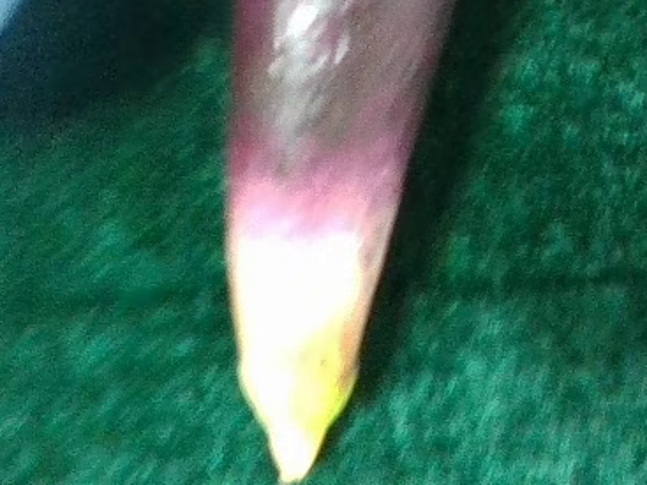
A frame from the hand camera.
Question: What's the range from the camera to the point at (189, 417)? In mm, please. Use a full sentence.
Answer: The range from the camera to the point at (189, 417) is 276 millimetres.

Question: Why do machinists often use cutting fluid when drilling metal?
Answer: It cools and lubricates the drill bit, which helps it cut cleanly and last longer.

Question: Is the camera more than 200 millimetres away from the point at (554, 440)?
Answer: yes

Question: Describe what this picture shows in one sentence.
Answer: A long, shiny purple object that fades through pink and white to a pointed yellow tip lies against a green, textured surface.

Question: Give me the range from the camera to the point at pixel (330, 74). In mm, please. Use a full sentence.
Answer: From where the picture was taken, the point at pixel (330, 74) is about 212 millimetres away.

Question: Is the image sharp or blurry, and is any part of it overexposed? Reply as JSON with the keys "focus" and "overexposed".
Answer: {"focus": "blurry", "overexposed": true}

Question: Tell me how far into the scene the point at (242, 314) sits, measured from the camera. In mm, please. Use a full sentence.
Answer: The point at (242, 314) appears at a camera distance of 247 millimetres.

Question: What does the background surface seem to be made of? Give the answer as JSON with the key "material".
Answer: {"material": "fabric or carpet"}

